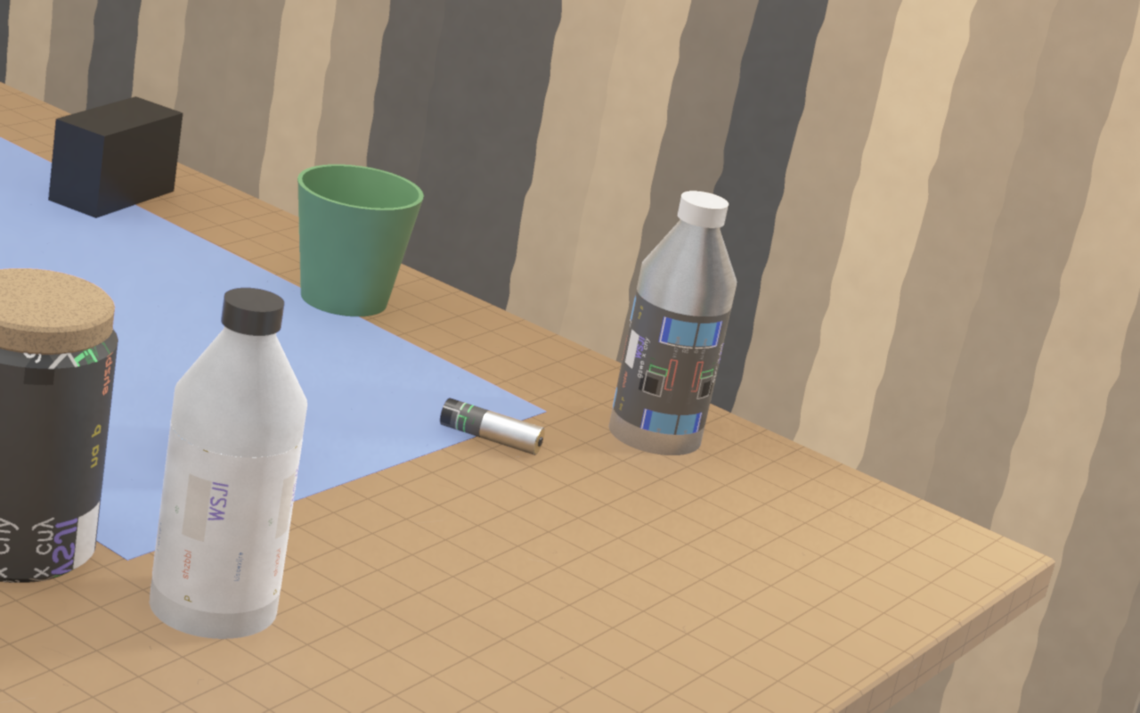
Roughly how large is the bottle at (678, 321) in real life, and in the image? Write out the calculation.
Physical span ≈ 17.1 cm
Endpoints: (651, 452), (706, 193)
Apparent span = √((706 − 651)² + (452 − 193)²) = 265 px
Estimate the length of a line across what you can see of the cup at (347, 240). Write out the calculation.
Physical span ≈ 7.5 cm
Endpoints: (299, 240), (408, 240)
Apparent span = 408 − 299 = 109 px
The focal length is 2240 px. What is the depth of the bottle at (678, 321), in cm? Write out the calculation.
Depth = focal length × physical span ÷ apparent span = 2240 × 17.1 ÷ 265 = 144.5 cm
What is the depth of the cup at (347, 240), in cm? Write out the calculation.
Depth = focal length × physical span ÷ apparent span = 2240 × 7.5 ÷ 109 = 154.1 cm
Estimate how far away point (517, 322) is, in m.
1.606
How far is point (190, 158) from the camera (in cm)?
213.0
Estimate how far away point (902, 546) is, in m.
1.382
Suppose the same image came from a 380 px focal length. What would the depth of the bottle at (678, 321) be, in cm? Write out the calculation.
Depth = focal length × physical span ÷ apparent span = 380 × 17.1 ÷ 265 = 24.5 cm
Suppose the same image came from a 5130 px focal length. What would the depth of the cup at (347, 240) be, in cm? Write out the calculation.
Depth = focal length × physical span ÷ apparent span = 5130 × 7.5 ÷ 109 = 353.0 cm
